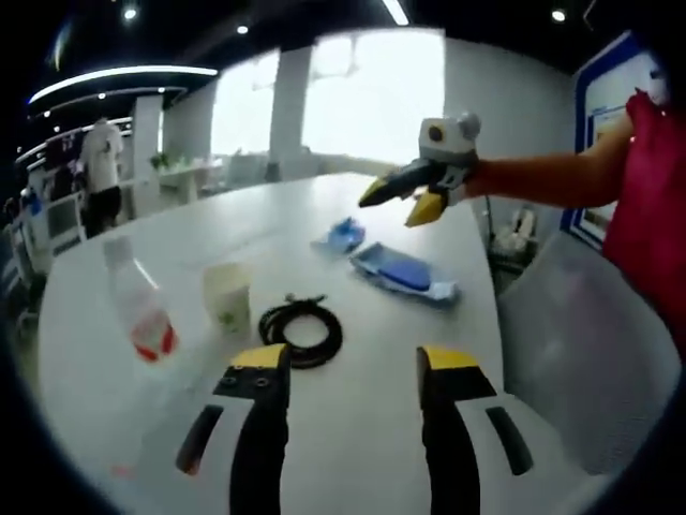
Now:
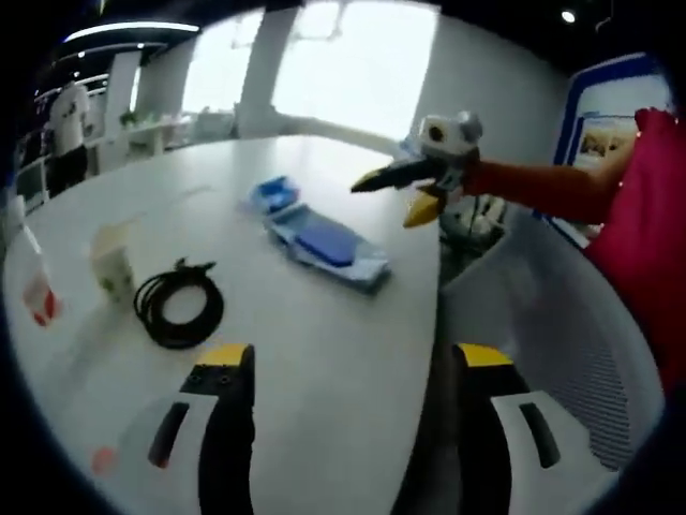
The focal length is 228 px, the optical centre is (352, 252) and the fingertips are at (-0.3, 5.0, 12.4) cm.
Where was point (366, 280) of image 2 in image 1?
[447, 298]
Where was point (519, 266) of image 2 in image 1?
[554, 277]
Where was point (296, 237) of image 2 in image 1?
[380, 270]
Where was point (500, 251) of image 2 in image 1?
[540, 264]
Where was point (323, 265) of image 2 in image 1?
[409, 290]
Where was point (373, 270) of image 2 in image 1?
[449, 290]
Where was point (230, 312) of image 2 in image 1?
[348, 335]
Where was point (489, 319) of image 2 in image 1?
[537, 326]
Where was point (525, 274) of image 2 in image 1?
[560, 279]
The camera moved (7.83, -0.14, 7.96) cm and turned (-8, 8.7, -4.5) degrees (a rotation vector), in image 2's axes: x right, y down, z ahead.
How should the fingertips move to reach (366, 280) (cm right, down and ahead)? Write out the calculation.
Same point in image 1: (447, 298)
Lens distortion: too large to triangulate
Depth ~ 29.3 cm
Right of the camera = (x - centre x) * depth / focal length = (366 - 352) * 29.3 / 228 = 1.8 cm
Down from the camera = (y - centre y) * depth / focal length = (280 - 252) * 29.3 / 228 = 3.6 cm
From the fingertips = (right, down, depth) - fingertips = (1.8, 3.6, 29.3) - (-0.3, 5.0, 12.4) = (2.1, -1.4, 16.9) cm
Between the fingers? no
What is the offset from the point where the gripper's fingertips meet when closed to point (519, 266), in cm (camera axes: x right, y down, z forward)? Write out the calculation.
Same point in image 1: (554, 277)
Lens distortion: too large to triangulate
Depth ~ 23.2 cm
Right of the camera ~ 21.2 cm
Down from the camera ~ 1.8 cm
From the fingertips = (right, down, depth) - fingertips = (21.2, 1.8, 23.2) - (-0.3, 5.0, 12.4) = (21.5, -3.2, 10.8) cm
Between the fingers? no
